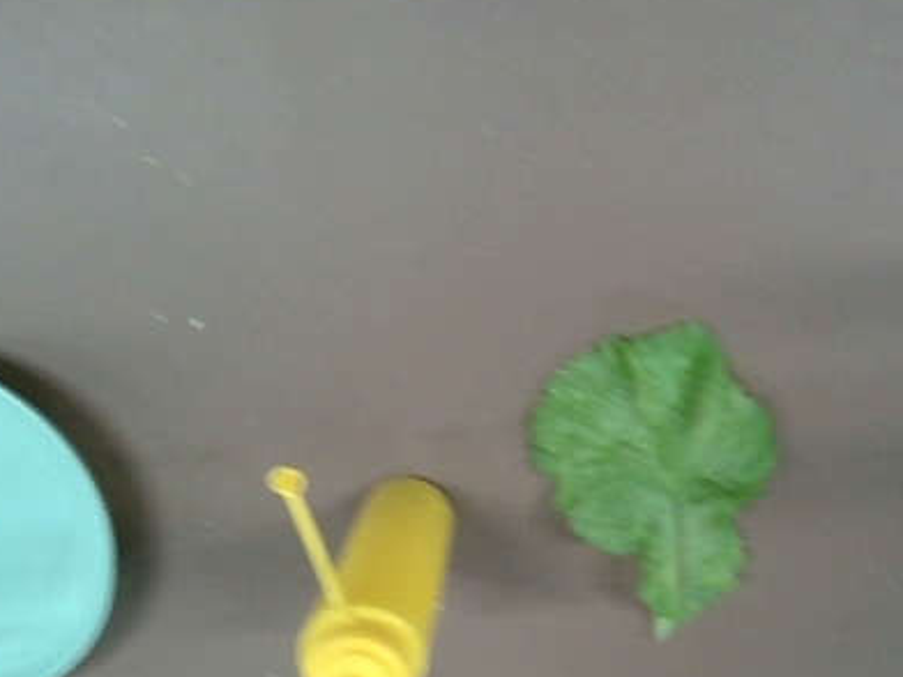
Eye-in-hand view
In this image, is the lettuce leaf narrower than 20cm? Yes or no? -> yes
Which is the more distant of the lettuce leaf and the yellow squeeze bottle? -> the lettuce leaf
